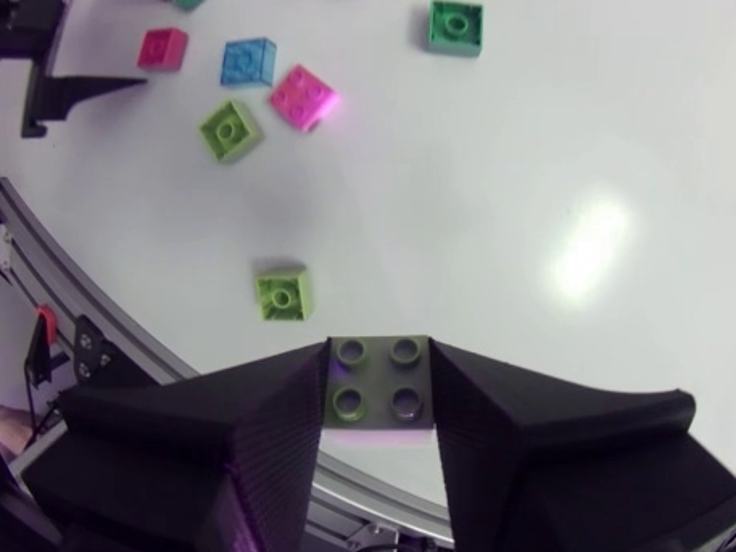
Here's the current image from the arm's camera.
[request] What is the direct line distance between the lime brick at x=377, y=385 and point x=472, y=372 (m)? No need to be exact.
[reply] 0.04 meters
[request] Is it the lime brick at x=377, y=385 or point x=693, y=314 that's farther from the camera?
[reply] Point x=693, y=314
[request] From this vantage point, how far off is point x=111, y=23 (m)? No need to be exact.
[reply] 0.22 meters
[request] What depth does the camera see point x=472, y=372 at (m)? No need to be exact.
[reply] 0.07 meters
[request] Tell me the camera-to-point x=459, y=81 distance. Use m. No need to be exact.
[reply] 0.20 meters
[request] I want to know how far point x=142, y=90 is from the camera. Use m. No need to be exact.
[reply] 0.23 meters
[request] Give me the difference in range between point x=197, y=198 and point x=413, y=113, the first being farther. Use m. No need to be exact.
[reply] 0.04 meters
